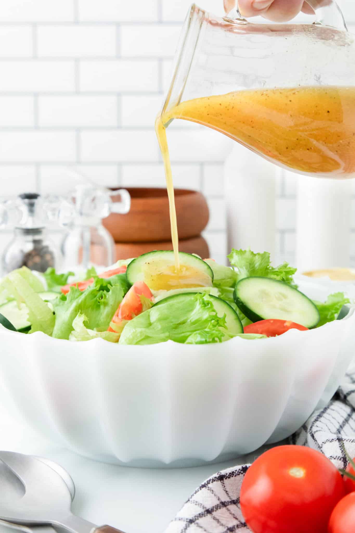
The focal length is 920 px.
* **the cucumber slice at (219, 309) tip-to-tip length:** 6.0 cm.
* **3D distance between the glass cruet at (89, 226) and the stacked terracotta bowl at (157, 223):** 8.2 cm.
* **the stacked terracotta bowl at (157, 223) estimated length:** 12.5 cm.
* **the glass cruet at (89, 226) aperture needed:** 6.5 cm.
* **the red tomato piece at (91, 280) z distance from camera:** 74.3 cm.
